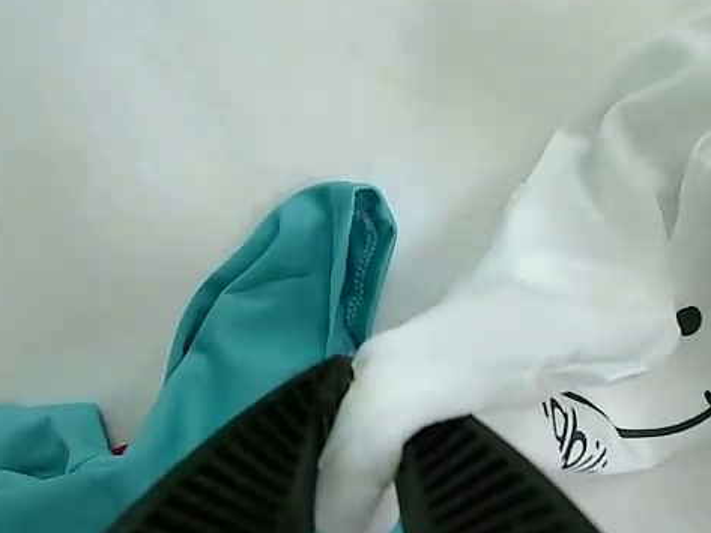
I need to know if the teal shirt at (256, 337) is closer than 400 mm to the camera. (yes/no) Yes
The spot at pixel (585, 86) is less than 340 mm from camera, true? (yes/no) Yes
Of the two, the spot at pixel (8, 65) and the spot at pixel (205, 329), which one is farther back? The spot at pixel (8, 65)
